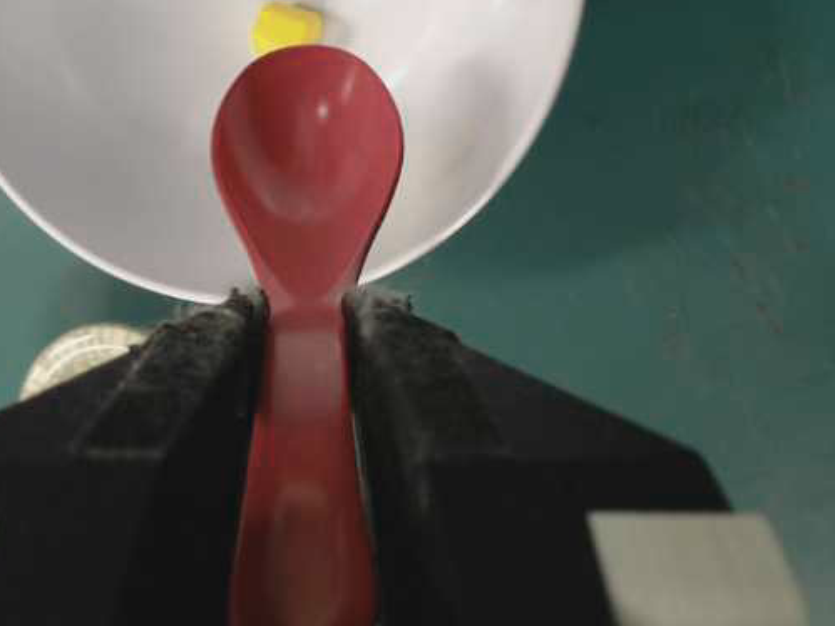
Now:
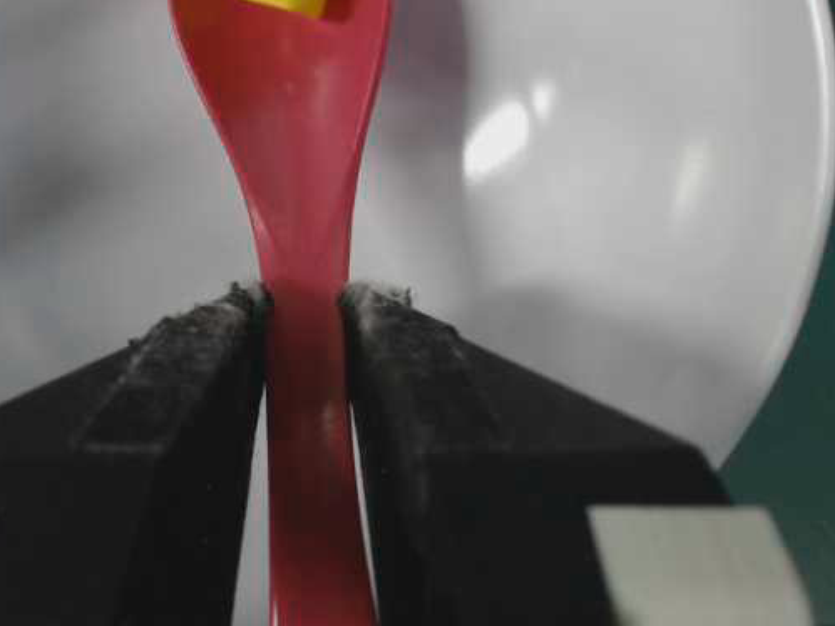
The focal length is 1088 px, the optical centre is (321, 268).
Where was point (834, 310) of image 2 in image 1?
[668, 72]
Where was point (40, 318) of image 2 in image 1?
[104, 100]
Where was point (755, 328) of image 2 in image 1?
[551, 65]
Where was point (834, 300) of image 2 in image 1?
[668, 65]
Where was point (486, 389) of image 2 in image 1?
on the gripper
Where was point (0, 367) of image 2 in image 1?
[79, 131]
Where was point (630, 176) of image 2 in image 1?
out of view
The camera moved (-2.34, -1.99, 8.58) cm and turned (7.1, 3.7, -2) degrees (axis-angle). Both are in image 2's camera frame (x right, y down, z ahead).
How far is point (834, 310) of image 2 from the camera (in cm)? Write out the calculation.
Match in image 1: (668, 72)
Lens distortion: small
With the camera's turn undone = (668, 72) rotated by (-7.1, -3.7, 2) degrees = (592, 222)
Parallax in x = 592 - 834 = -242 px
Pixels from centre = 592 - 321 = 271 px
Depth = (focal length * move right - pixels from centre * move ahead) / parallax = (1088 * (-2.34) - 271 * 8.58) / (-242) = (-2545.92 - 2325.18) / (-242) = -4871.1 / (-242) = 20.1 cm
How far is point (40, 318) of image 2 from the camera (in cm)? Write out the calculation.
Match in image 1: (104, 100)
Lens distortion: small
With the camera's turn undone = (104, 100) rotated by (-7.1, -3.7, 2) degrees = (37, 226)
Parallax in y = 226 - 318 = -92 px
Pixels from centre = 226 - 268 = -42 px
Depth = (focal length * move down - pixels from centre * move ahead) / parallax = (1088 * (-1.99) - (-42) * 8.58) / (-92) = (-2165.12 - (-360.36)) / (-92) = -1804.76 / (-92) = 19.6 cm
